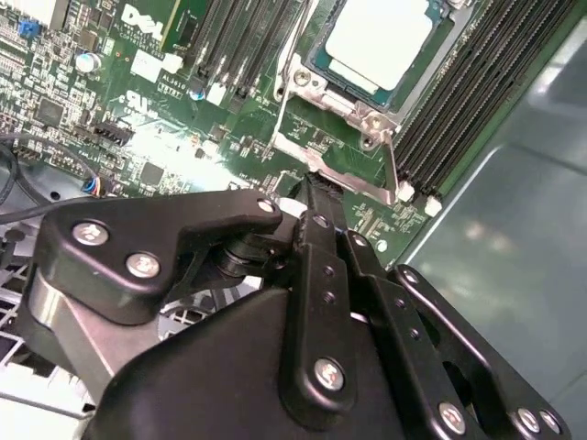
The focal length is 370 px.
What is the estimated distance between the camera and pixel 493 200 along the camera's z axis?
19.3cm

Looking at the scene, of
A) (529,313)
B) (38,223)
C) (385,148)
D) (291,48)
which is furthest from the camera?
(38,223)

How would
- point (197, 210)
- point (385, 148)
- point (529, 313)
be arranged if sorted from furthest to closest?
point (385, 148) → point (529, 313) → point (197, 210)

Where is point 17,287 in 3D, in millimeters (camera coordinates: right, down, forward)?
(-153, 39, 200)

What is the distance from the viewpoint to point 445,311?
108 mm

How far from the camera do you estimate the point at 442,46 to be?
0.615 ft

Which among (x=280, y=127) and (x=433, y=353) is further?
(x=280, y=127)

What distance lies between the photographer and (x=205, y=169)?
20.8 cm

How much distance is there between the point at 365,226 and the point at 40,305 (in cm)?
18.8

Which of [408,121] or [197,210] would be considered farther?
[408,121]

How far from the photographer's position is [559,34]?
0.19 meters

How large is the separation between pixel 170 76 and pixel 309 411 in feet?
0.58

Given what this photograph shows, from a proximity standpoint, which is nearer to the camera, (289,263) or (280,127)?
(289,263)

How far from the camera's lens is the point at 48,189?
21.9 centimetres

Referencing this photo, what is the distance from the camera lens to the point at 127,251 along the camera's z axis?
6.9 centimetres

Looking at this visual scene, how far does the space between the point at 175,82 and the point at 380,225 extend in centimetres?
14.5

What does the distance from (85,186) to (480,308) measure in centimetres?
20.8

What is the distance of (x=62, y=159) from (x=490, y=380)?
0.723 feet

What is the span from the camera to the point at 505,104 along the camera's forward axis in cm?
20.3

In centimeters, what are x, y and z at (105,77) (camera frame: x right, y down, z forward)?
(-9.5, -7.2, 18.4)

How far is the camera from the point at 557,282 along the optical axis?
143mm

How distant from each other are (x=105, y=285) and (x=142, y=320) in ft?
0.03

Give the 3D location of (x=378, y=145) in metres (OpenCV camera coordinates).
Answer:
(0.050, -0.042, 0.210)
